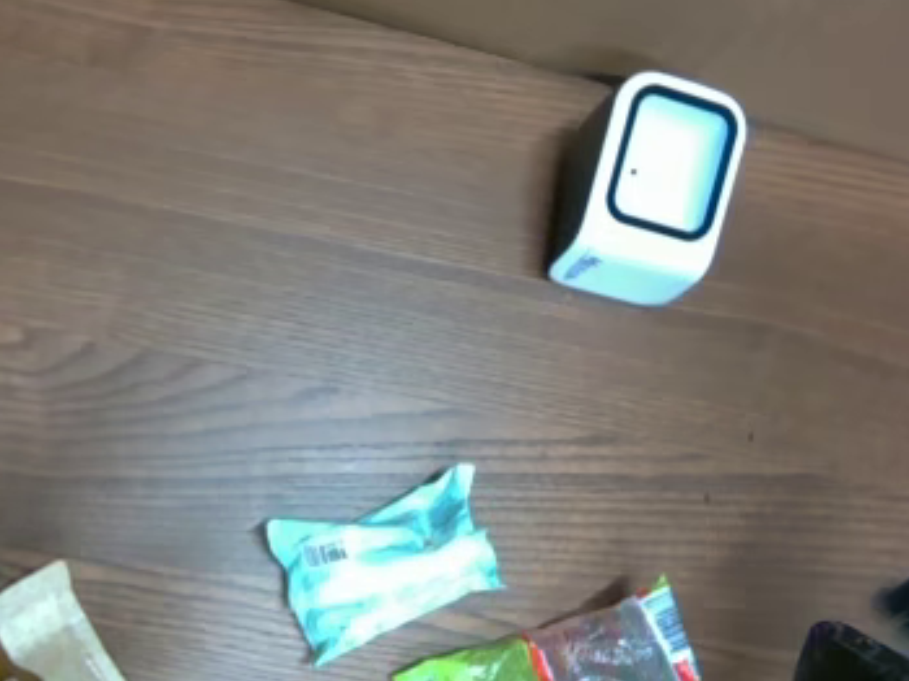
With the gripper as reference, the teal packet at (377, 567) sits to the right.
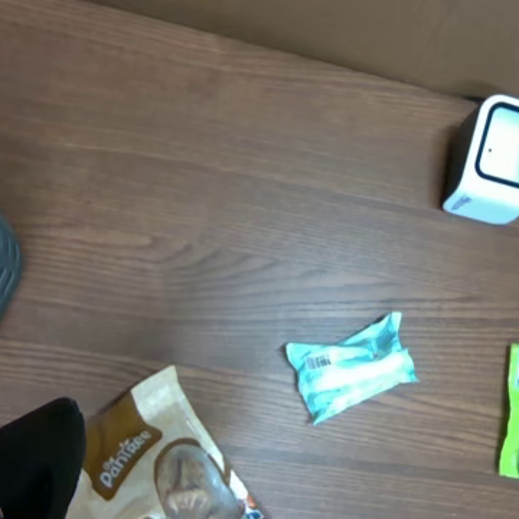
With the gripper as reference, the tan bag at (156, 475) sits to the left.
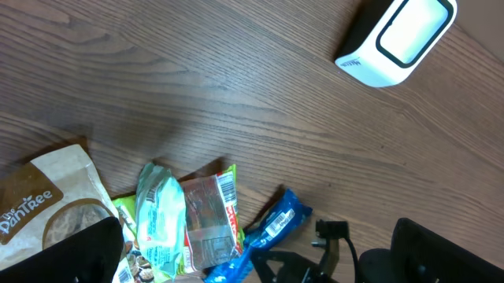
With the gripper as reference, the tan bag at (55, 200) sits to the left.
